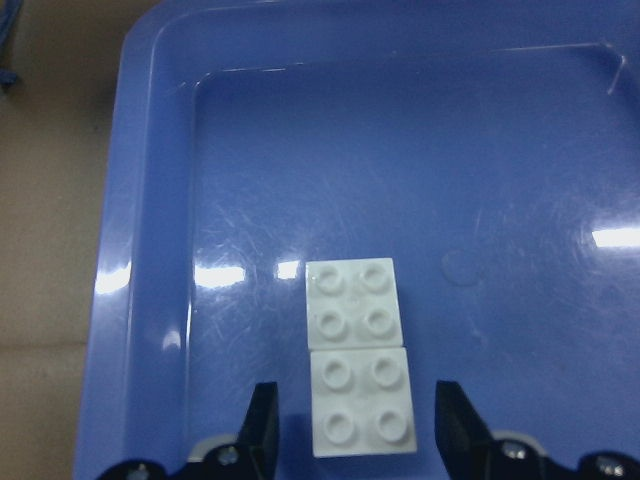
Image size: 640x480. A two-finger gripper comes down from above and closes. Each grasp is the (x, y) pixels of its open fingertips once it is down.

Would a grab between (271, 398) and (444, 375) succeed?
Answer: Yes

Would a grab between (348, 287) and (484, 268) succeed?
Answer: No

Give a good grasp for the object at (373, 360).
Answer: [[279, 360], [430, 355]]

